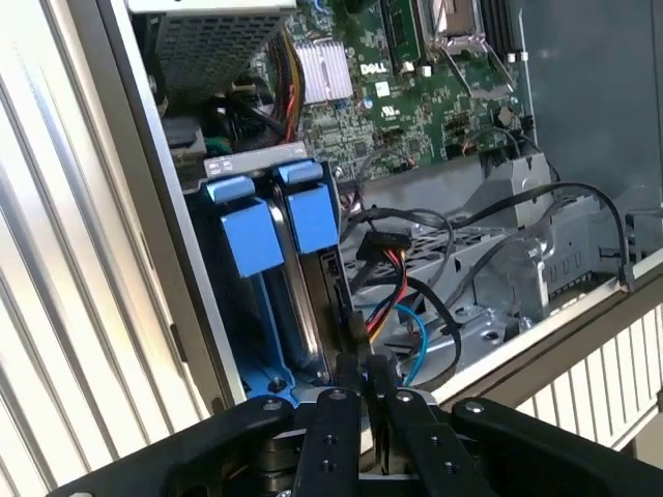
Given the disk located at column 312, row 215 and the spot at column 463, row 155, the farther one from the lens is the spot at column 463, row 155.
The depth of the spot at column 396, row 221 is 385 mm.
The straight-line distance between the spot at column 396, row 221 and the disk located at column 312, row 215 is 216 mm.
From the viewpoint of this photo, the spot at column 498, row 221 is 338 mm away.
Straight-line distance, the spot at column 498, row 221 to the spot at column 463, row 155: 94 mm.
